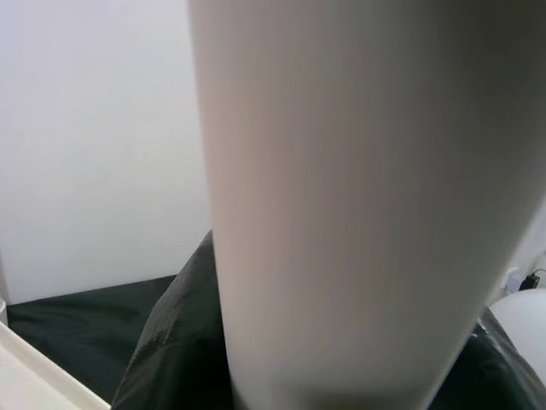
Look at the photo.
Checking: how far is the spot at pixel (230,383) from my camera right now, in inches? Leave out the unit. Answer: 2.5
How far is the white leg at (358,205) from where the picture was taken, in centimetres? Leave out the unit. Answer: 5.0
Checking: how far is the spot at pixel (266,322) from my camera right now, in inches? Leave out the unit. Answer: 2.4
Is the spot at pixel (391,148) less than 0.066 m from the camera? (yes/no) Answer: yes
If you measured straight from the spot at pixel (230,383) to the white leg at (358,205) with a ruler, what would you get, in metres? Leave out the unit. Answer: 0.040
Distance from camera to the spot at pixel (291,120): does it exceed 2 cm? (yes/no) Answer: yes
